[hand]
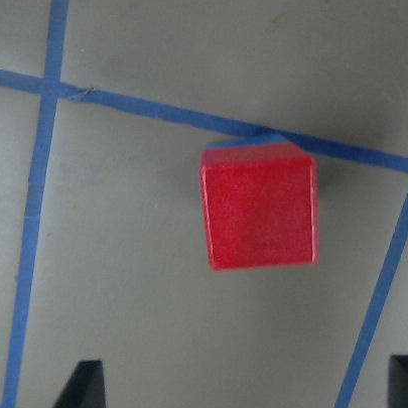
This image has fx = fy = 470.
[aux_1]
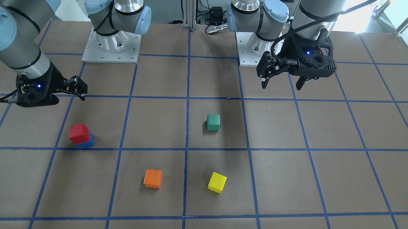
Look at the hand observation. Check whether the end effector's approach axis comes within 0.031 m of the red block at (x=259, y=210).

nope

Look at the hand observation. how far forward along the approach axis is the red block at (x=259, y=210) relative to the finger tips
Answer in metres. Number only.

0.046

